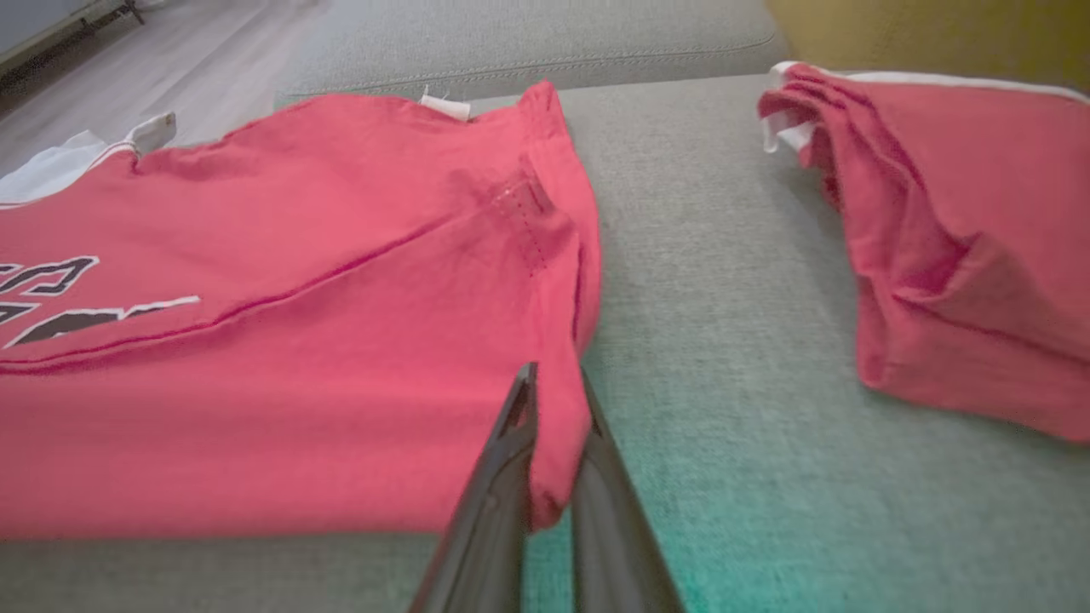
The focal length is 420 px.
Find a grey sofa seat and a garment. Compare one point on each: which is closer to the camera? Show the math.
Grey sofa seat: pixel (474, 49), depth: about 39.4 cm
Garment: pixel (324, 269), depth: about 14.5 cm
Comparison: 14.5 < 39.4
Answer: garment
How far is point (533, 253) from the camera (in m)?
0.141
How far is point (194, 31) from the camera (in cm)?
177.3
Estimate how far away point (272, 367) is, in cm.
12.8
